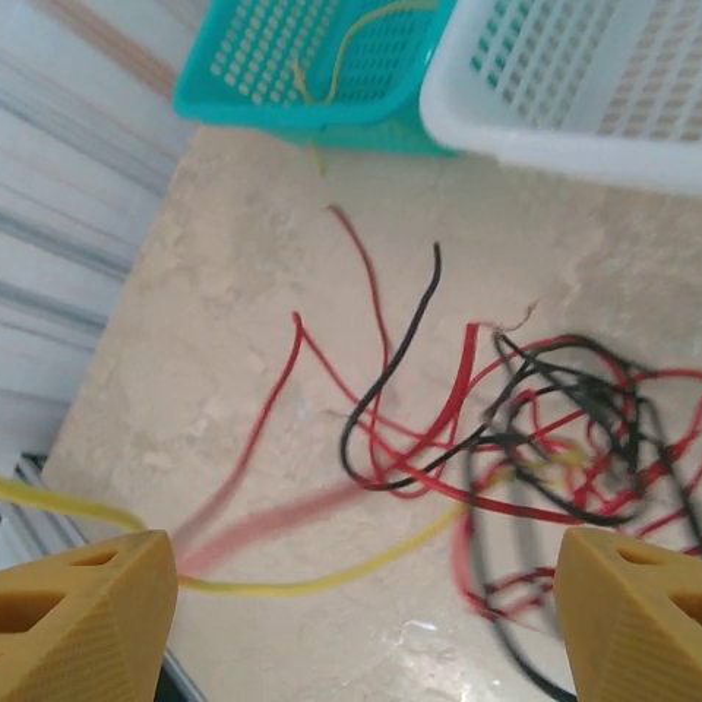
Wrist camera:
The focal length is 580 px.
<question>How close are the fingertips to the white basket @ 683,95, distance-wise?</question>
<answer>32.8 cm away.</answer>
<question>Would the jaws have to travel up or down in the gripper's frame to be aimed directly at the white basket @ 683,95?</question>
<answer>It's up in the gripper's frame.</answer>
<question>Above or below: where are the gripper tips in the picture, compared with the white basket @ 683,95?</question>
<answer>The gripper tips appear below the white basket @ 683,95 in the picture.</answer>
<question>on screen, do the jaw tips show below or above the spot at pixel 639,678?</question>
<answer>The jaw tips appear above the spot at pixel 639,678 in the image.</answer>
